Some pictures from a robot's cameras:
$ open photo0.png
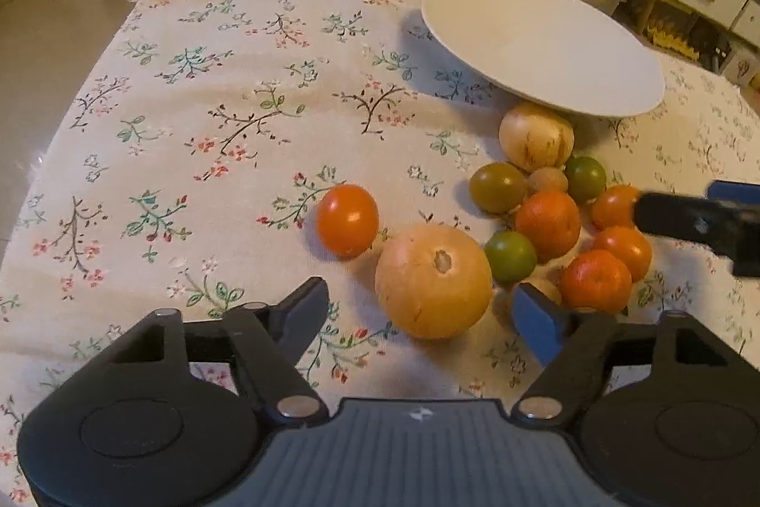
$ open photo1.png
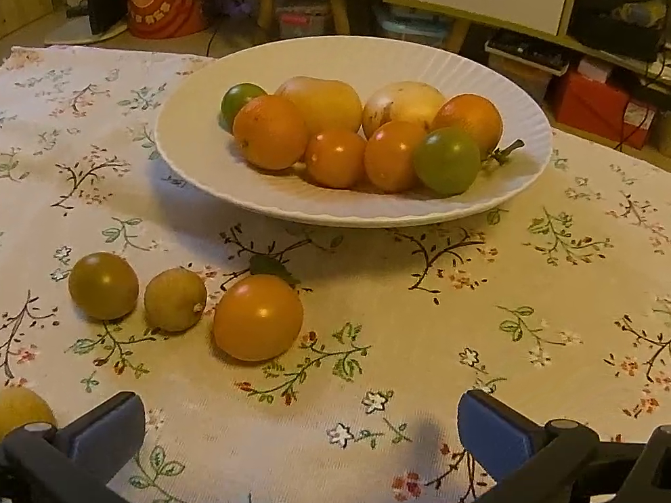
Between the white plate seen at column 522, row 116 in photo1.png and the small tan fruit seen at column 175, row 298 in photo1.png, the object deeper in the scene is the white plate.
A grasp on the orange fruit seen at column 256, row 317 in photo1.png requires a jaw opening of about 0.033 meters.
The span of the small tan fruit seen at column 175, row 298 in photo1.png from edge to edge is 0.026 meters.
